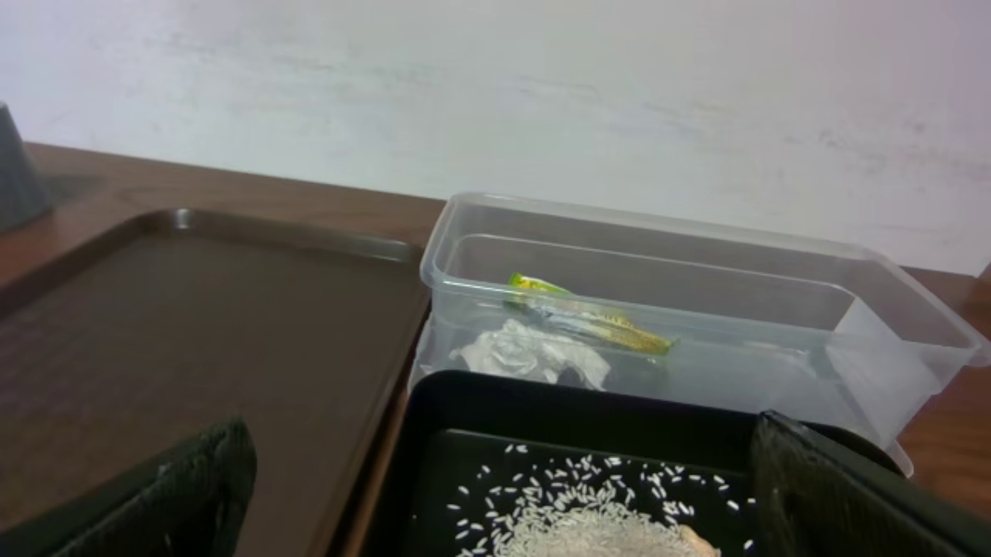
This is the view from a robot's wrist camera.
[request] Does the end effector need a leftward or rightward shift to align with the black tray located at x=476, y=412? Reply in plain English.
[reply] Left, judging by the image.
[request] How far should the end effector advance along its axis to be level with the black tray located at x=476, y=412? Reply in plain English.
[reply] 17.1cm from the fingertips.
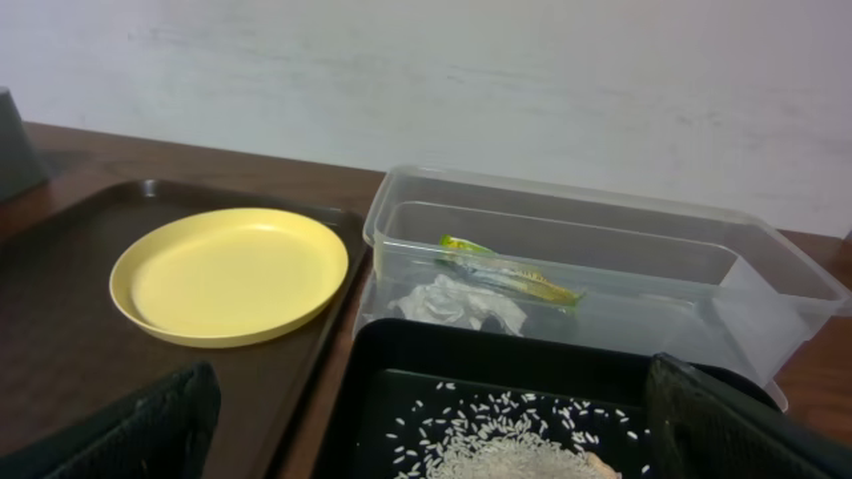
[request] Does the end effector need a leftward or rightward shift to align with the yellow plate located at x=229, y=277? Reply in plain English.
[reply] Left, judging by the image.
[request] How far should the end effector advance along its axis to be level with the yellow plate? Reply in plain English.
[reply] 25.4cm from the fingertips.
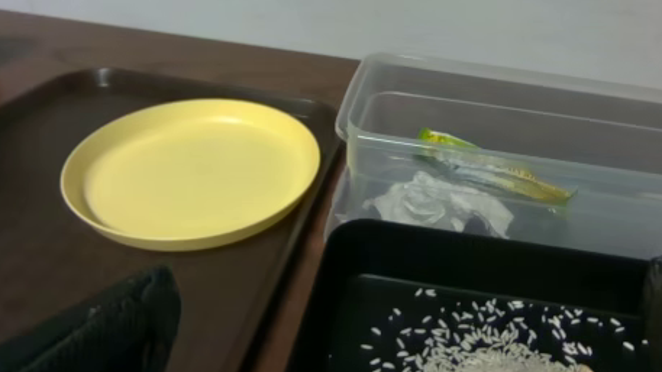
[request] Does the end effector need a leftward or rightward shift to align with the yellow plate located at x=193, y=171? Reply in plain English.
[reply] Left, judging by the image.
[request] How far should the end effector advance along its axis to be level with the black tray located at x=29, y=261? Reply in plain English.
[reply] 15.8cm from the fingertips.
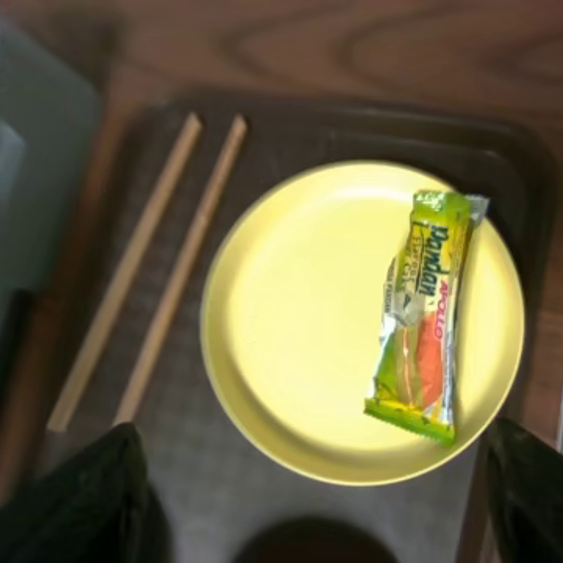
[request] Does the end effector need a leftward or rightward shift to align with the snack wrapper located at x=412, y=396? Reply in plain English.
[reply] Right, judging by the image.
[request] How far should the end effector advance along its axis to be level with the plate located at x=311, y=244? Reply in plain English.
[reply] 22.8cm from the fingertips.
